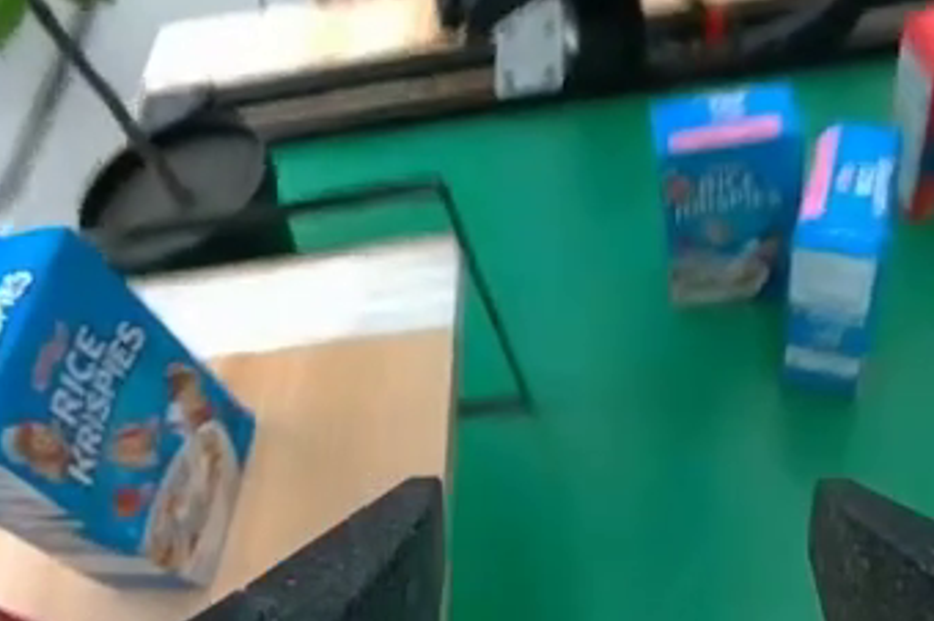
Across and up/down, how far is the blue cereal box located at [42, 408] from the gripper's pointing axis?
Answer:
Move 15.3 cm left and 4.2 cm down.
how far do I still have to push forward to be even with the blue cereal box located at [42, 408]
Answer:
About 13.2 cm.
